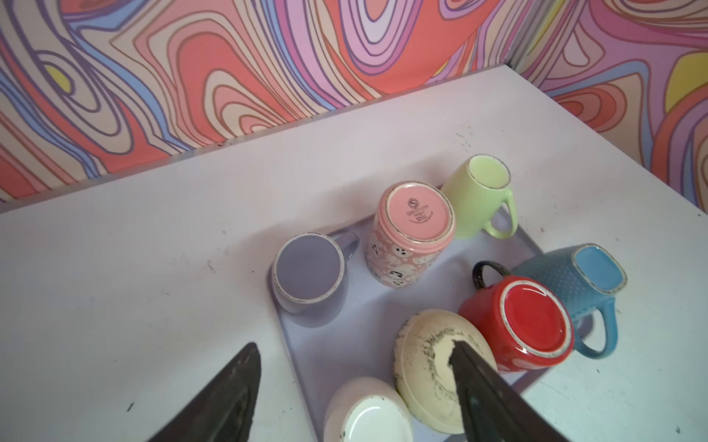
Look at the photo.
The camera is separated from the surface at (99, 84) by 341 millimeters.
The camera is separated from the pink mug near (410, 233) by 251 millimeters.
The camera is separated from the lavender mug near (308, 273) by 254 millimeters.
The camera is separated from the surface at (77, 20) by 295 millimeters.
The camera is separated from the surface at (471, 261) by 369 millimeters.
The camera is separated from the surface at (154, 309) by 307 millimeters.
